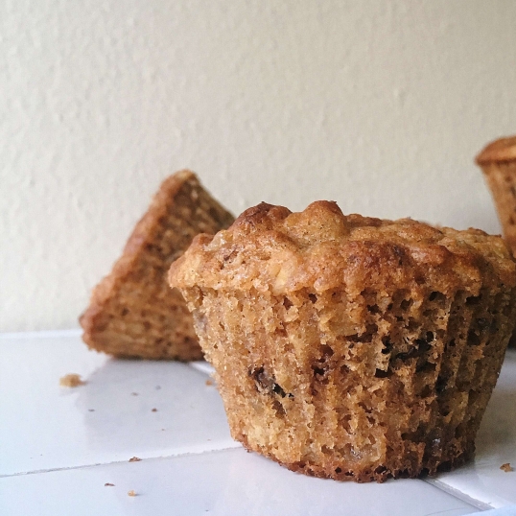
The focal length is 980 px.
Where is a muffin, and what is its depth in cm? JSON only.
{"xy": [350, 337], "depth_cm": 19.0}
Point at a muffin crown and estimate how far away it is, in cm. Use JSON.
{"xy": [341, 252], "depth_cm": 18.9}
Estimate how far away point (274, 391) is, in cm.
19.8
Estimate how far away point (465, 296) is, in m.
0.193
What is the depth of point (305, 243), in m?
0.197
